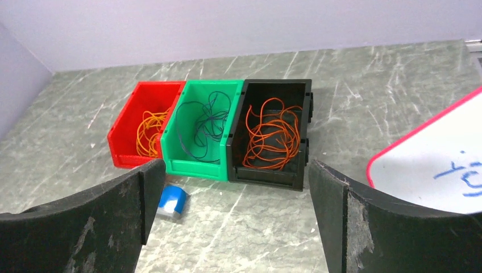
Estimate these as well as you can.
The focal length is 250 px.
tool tip to the black plastic bin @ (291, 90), distance please
(in inches)

roughly 12.3 inches

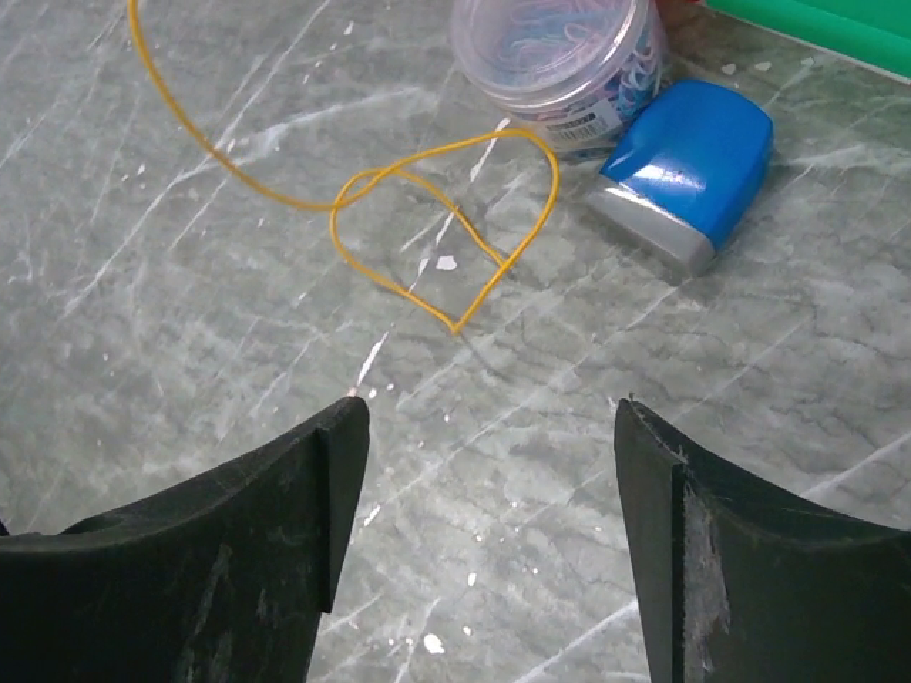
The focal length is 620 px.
tool tip to the blue lid, distance please
(in inches)

roughly 4.0 inches

